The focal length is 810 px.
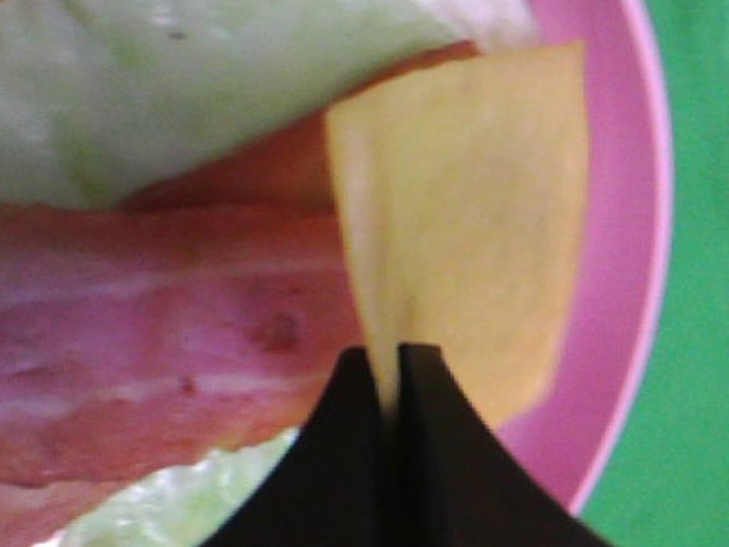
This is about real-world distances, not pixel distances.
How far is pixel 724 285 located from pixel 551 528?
0.659 ft

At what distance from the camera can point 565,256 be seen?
175 mm

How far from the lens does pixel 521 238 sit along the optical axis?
0.534 feet

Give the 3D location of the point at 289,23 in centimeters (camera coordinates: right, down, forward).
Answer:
(-1.2, -3.9, 12.5)

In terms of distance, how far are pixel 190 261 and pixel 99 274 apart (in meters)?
0.014

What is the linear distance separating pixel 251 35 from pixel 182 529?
0.292 feet

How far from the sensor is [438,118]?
140 mm

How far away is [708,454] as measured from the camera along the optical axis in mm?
277

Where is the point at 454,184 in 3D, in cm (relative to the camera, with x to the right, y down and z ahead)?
(1.7, -1.6, 14.7)

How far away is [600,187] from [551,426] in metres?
0.060

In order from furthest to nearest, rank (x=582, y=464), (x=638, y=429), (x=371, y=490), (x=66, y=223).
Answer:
(x=638, y=429)
(x=582, y=464)
(x=66, y=223)
(x=371, y=490)

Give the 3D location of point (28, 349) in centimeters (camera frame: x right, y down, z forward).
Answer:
(-4.9, 1.1, 12.3)

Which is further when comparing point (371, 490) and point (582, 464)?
point (582, 464)

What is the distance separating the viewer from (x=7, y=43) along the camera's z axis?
11.1 centimetres

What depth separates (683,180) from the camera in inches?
8.88

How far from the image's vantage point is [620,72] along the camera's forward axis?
0.543ft

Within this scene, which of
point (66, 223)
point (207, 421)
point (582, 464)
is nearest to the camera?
point (66, 223)

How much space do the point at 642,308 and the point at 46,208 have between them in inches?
5.14

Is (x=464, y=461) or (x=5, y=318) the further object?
(x=5, y=318)

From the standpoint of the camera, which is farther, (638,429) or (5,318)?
(638,429)

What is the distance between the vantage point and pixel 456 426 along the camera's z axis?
94mm

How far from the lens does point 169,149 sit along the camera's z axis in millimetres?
124
